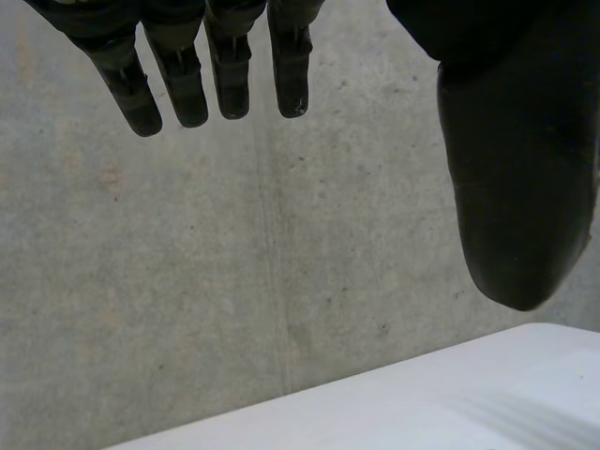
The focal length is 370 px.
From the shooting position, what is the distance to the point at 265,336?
65.3cm

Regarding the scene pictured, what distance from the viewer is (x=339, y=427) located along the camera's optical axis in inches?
21.42

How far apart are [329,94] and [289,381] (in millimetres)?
549

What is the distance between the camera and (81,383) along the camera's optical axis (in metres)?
0.545

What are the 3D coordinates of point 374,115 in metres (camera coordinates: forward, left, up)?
(0.759, -0.152, 0.232)

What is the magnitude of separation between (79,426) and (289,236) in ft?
1.434

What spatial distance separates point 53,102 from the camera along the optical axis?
0.546 metres

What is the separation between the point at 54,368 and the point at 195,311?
21.1 centimetres

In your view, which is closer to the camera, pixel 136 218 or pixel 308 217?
pixel 136 218

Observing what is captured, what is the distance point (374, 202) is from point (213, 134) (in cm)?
34.0

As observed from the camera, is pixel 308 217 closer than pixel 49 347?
No

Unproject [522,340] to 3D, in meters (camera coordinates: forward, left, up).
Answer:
(0.784, -0.477, -0.242)

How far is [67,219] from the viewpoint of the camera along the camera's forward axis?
54.8cm

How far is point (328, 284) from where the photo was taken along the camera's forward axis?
703 mm

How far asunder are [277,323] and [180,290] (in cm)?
18.0

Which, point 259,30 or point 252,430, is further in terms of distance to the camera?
point 259,30

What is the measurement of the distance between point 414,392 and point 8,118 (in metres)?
0.762

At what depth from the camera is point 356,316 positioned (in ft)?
2.369

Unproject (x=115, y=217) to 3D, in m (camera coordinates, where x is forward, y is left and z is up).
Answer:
(0.572, 0.289, 0.016)

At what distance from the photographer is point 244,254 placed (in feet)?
2.117

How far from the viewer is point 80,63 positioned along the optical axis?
0.560 meters
